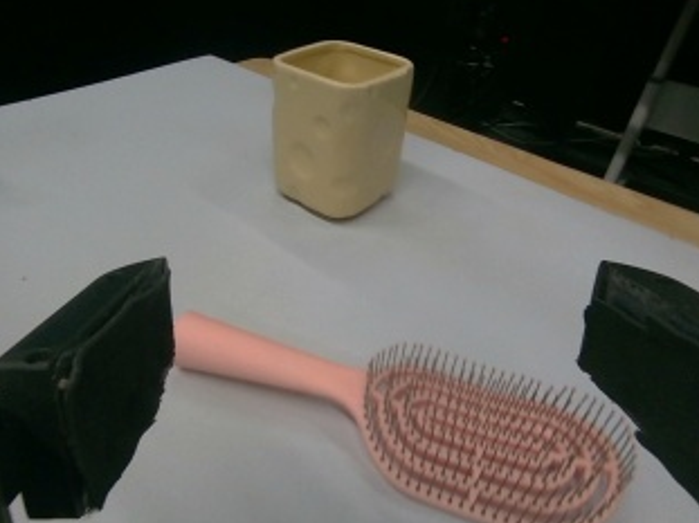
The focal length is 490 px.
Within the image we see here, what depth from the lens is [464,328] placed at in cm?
30.9

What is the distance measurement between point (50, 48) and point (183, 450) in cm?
76.6

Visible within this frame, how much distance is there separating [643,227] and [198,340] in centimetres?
36.6

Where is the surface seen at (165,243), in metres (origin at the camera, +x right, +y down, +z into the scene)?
(-0.135, -0.013, 0.351)

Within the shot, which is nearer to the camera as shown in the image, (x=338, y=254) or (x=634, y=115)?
(x=338, y=254)

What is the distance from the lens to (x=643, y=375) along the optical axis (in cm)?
7.9

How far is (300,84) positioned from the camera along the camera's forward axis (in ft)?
1.083

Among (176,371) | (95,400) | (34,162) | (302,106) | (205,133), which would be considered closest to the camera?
(95,400)

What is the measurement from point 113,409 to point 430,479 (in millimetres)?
185

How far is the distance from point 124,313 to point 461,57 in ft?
6.196

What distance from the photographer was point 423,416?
0.790 ft

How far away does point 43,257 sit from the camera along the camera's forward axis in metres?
0.329

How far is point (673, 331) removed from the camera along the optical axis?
2.93 inches

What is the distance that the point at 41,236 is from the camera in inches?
13.59

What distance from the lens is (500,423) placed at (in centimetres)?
24.3

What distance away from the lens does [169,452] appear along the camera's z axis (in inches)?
9.07

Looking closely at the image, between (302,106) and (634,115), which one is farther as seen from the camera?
(634,115)

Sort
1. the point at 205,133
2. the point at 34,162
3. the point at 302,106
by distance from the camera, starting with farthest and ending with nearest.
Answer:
the point at 205,133 → the point at 34,162 → the point at 302,106

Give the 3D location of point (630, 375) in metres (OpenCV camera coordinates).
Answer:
(0.046, 0.019, 0.082)

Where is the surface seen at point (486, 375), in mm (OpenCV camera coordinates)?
(78, 65, 282)

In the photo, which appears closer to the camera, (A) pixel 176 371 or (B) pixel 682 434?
(B) pixel 682 434

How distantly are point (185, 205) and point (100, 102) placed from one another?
24.4 centimetres

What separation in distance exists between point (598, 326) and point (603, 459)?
0.184 meters
